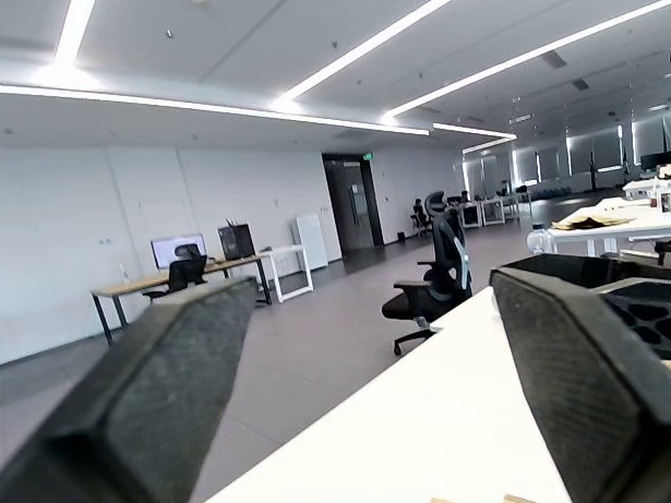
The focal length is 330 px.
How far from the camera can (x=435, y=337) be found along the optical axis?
2.193 ft

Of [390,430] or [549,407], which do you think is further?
[390,430]

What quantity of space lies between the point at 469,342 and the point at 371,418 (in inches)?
11.03

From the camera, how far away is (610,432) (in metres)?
0.050

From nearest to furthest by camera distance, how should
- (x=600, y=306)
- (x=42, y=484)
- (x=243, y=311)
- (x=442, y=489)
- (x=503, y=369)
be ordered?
(x=42, y=484) < (x=600, y=306) < (x=243, y=311) < (x=442, y=489) < (x=503, y=369)

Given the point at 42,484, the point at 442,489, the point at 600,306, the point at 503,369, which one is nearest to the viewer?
the point at 42,484

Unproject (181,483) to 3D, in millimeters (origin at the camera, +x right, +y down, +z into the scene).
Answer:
(-29, 43, 60)

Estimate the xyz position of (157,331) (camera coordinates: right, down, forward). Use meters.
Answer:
(-0.032, 0.015, 0.060)

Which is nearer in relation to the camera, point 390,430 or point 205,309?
point 205,309

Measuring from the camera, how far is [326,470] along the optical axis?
385 millimetres

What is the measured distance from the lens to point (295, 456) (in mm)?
415

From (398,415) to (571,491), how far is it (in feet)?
1.444

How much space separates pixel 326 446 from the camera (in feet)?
1.383

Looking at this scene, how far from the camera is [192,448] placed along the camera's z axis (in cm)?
6.3

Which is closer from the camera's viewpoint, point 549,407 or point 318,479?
point 549,407

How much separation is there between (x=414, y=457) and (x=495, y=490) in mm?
94

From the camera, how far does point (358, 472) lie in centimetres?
37.3

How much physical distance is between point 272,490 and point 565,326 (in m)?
0.418

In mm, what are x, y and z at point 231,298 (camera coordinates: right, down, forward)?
(-26, 12, 82)

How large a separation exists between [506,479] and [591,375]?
14.47 inches

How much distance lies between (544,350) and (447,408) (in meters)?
0.444

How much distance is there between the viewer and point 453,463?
358mm

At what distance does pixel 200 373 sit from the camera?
6.6cm
